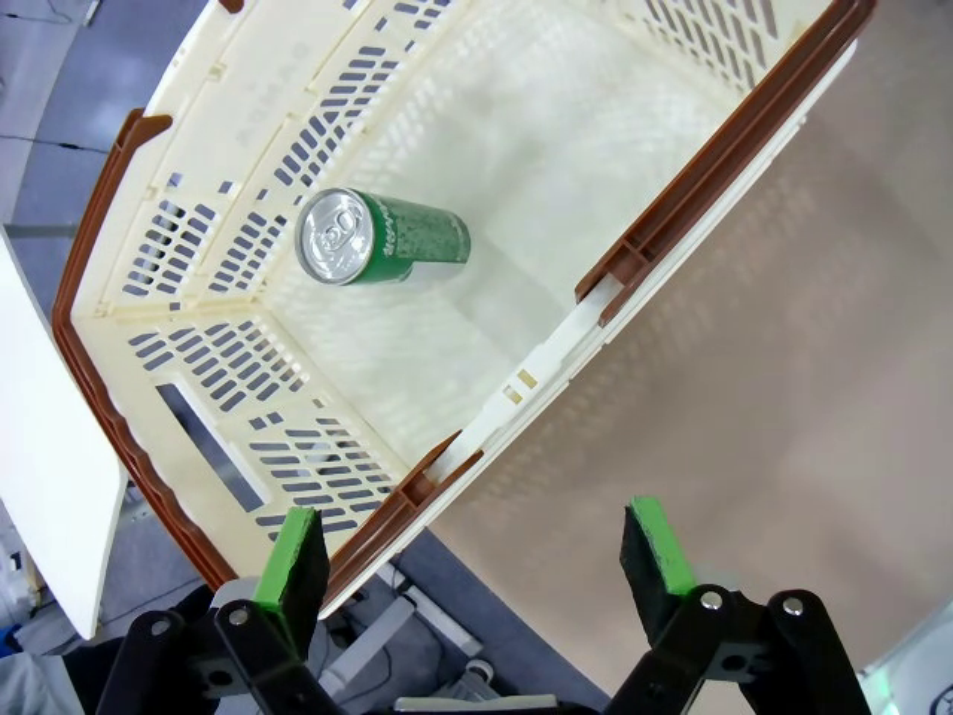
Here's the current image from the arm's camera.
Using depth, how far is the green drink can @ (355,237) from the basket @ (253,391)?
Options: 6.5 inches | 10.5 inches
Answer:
6.5 inches
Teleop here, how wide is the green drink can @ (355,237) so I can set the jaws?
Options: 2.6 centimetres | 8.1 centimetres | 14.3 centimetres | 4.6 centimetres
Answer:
4.6 centimetres
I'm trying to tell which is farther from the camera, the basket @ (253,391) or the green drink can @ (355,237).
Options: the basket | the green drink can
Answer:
the basket
